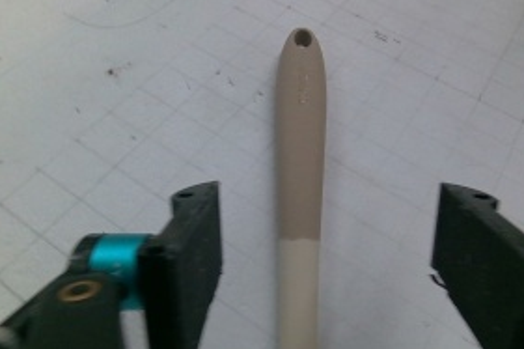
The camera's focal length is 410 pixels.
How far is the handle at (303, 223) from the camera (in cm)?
16.2
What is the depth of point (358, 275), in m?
0.157
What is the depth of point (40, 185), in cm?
16.6
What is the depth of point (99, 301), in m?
0.063
